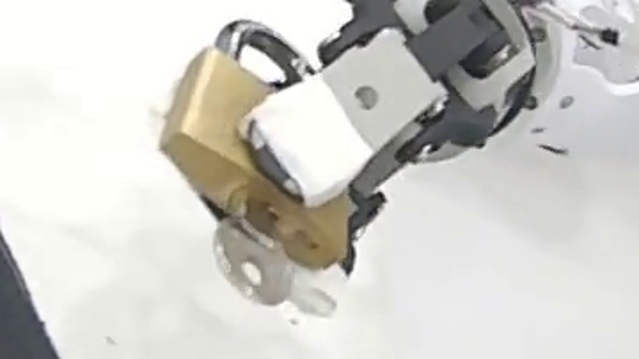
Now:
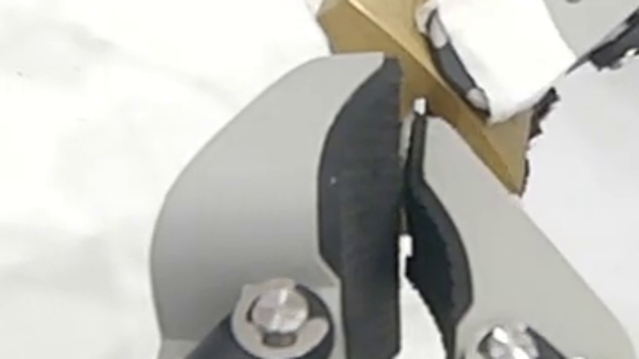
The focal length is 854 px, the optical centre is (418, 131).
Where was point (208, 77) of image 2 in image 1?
[77, 225]
